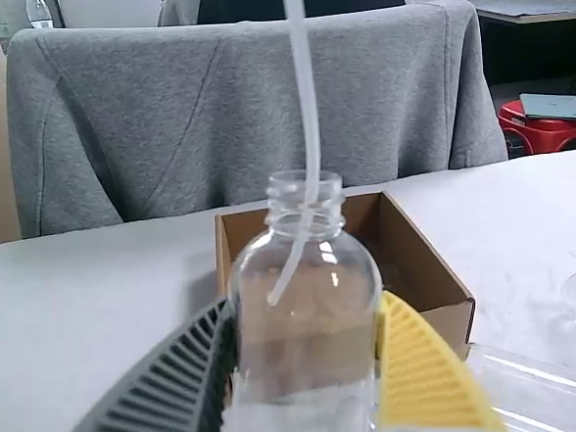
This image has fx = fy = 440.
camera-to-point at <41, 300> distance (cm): 36.9
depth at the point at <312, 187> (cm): 10.6
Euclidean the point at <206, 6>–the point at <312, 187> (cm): 60.2
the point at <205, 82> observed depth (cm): 39.7
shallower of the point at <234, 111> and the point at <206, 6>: point at <234, 111>
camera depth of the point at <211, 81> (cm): 39.6
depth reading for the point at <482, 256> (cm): 37.5
